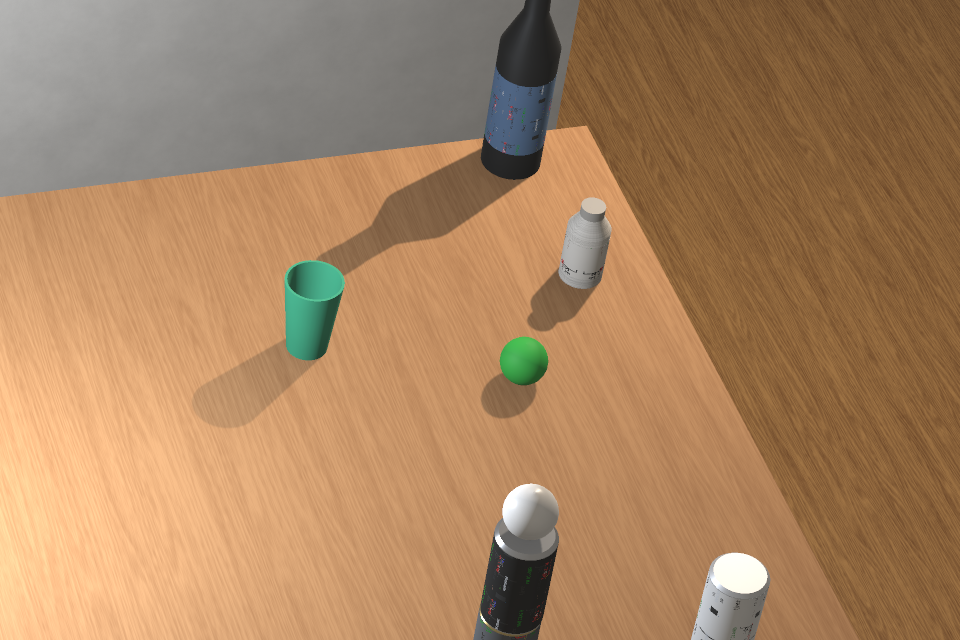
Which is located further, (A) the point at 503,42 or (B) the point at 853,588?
(B) the point at 853,588

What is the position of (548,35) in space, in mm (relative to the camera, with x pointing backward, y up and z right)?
(-3899, 344, 83)

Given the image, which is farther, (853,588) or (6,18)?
(853,588)

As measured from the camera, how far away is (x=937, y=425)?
502.1 centimetres

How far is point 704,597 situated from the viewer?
3.439 meters

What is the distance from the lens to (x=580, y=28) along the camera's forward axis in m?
5.640

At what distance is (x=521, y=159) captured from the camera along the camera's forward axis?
13.151 feet

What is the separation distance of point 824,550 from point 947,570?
18.6 cm

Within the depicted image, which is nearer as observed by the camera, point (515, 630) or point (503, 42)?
point (515, 630)

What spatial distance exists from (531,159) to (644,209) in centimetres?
130.8

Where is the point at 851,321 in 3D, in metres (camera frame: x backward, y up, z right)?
(-5.172, -0.002, 0.596)

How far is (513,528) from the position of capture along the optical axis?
3223mm

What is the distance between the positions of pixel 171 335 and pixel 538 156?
55.8 centimetres

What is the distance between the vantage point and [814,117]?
5.541 meters

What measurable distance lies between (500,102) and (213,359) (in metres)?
0.512

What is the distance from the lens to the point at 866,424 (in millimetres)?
5002

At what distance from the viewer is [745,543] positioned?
3.623 metres
